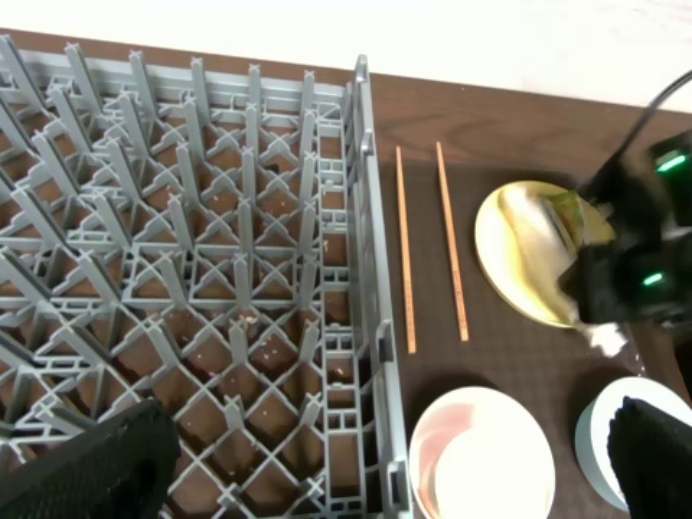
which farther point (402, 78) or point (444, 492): point (402, 78)
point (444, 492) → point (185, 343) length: 25.1 cm
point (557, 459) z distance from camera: 40.8 cm
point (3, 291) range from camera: 40.5 cm
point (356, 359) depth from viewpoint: 41.2 cm
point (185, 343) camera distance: 41.1 cm
